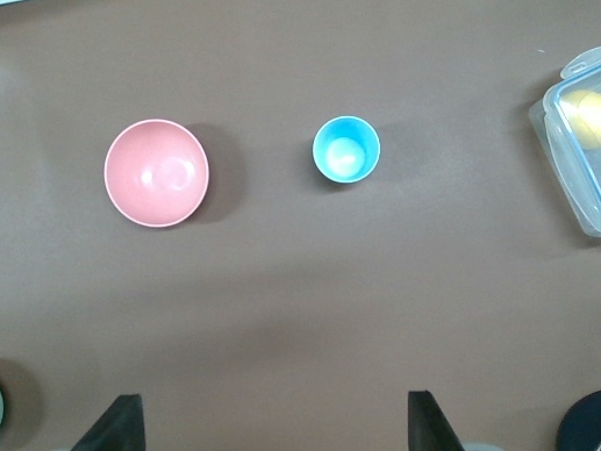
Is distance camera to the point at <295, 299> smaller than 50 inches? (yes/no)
yes
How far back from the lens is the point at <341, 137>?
I'd say 23 inches.
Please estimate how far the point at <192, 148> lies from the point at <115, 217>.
It comes to 6 inches.
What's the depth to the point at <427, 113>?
Depth: 23 inches.
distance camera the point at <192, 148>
Around 23 inches.
